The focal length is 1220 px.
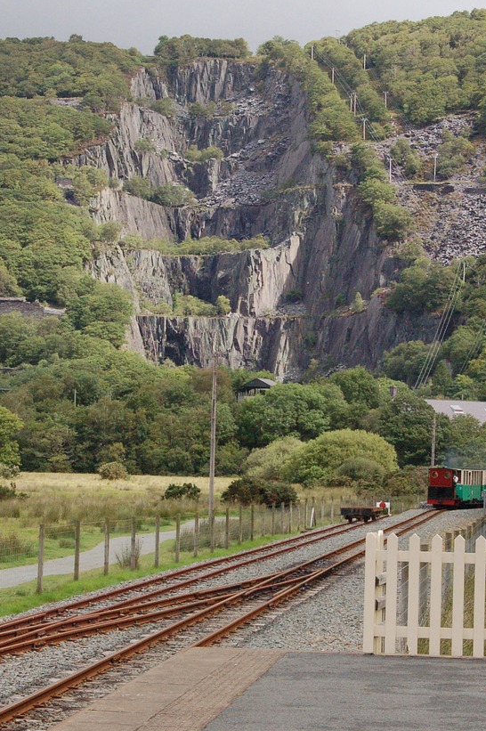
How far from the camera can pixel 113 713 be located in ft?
31.1

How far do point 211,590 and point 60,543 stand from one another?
1782 cm

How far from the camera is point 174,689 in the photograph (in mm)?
10468

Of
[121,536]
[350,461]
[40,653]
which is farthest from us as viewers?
[350,461]

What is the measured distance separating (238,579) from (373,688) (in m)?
15.8

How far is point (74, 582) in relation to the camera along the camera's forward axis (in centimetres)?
2468

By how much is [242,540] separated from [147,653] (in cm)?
2869

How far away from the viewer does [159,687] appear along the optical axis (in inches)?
415

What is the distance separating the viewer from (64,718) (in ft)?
32.8

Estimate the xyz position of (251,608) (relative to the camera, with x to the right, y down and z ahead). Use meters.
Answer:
(0.13, 3.83, 19.15)

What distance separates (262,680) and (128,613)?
834cm

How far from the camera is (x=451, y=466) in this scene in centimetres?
6520

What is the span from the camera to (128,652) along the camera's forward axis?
13.8m

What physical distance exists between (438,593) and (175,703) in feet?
10.4

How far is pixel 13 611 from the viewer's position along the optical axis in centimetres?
2007

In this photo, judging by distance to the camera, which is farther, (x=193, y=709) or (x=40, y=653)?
(x=40, y=653)

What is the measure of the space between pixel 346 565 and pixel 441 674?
1835 cm

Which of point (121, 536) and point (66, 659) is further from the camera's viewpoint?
point (121, 536)

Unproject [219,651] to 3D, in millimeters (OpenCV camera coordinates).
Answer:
(-251, 3043, 12946)

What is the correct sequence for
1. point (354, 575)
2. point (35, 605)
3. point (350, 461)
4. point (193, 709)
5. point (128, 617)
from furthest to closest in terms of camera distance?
1. point (350, 461)
2. point (354, 575)
3. point (35, 605)
4. point (128, 617)
5. point (193, 709)

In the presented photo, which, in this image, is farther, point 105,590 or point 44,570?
point 44,570

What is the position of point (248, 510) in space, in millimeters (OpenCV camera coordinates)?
(259, 6489, 54428)

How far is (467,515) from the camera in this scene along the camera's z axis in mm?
51932
